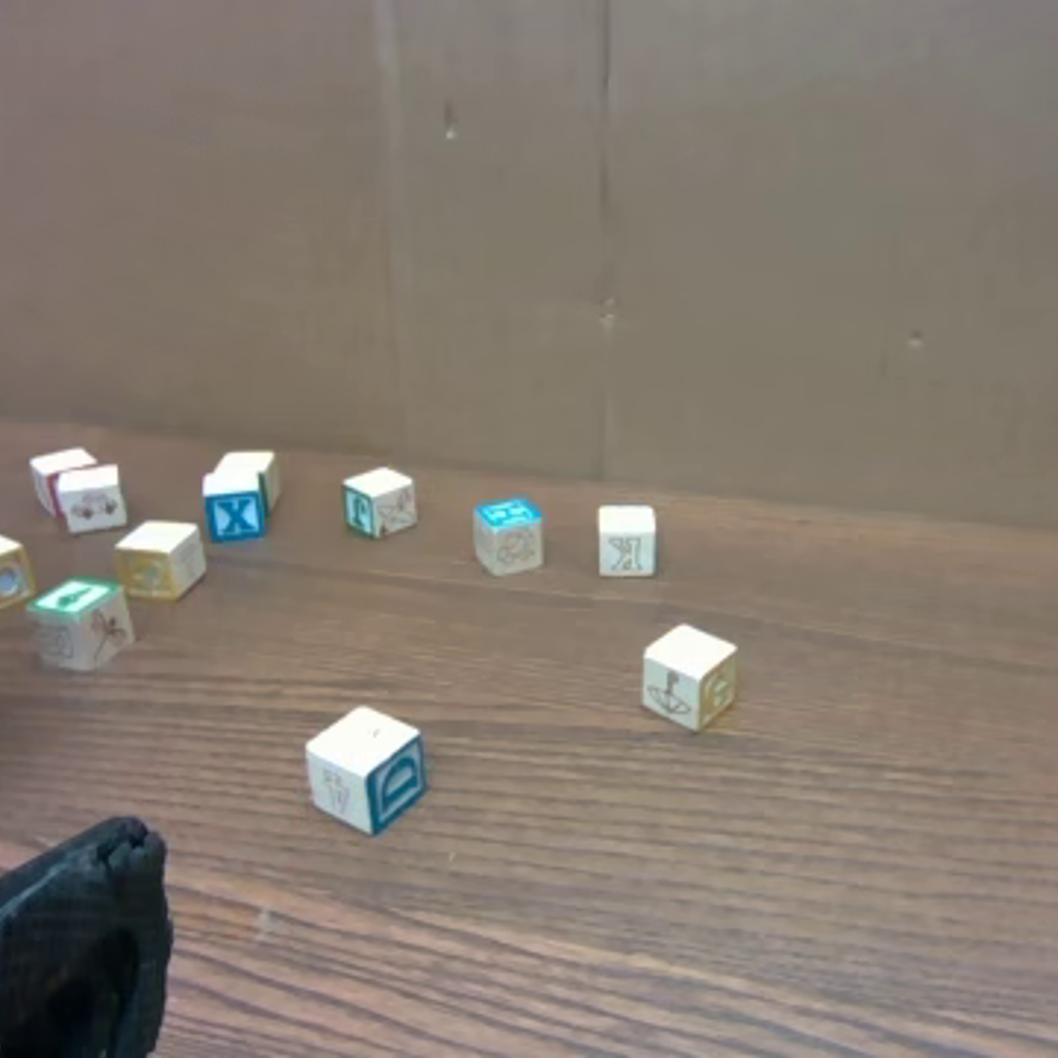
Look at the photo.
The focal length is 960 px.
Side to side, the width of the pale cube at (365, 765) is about 44 millimeters.
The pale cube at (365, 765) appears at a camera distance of 339 millimeters.
